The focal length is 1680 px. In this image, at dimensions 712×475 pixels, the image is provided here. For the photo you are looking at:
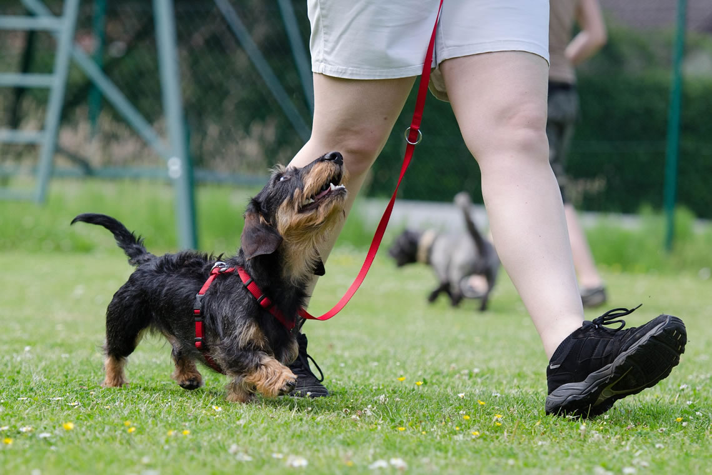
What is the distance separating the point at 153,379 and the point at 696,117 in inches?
926

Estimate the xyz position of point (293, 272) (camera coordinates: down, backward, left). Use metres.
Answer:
(0.14, -6.66, 0.25)

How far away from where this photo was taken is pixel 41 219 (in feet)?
72.3

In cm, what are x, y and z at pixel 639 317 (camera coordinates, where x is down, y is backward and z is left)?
(62, -1296, -218)

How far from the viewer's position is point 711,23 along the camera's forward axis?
49500mm

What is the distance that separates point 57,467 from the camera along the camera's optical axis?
4383 millimetres

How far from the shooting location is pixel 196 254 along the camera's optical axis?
7469 millimetres

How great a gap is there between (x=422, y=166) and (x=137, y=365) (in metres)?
19.5

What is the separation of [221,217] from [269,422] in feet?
57.2

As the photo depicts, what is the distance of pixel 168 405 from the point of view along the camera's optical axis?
6.12 meters

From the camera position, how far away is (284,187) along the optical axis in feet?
22.0

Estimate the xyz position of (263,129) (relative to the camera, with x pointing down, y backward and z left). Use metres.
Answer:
(-1.78, -27.62, 1.51)

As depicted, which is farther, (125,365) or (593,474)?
(125,365)

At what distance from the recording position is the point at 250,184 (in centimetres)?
2461

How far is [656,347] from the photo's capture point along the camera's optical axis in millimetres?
5383

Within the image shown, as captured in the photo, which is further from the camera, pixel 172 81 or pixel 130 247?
pixel 172 81

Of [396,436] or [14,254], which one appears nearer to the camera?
[396,436]

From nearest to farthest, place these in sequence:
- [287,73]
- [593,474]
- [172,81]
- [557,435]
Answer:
[593,474], [557,435], [172,81], [287,73]

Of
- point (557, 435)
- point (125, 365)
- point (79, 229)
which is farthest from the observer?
point (79, 229)

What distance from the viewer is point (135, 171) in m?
21.8

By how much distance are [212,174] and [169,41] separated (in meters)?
6.12

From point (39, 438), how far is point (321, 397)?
2040 mm

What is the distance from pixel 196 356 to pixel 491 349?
334cm
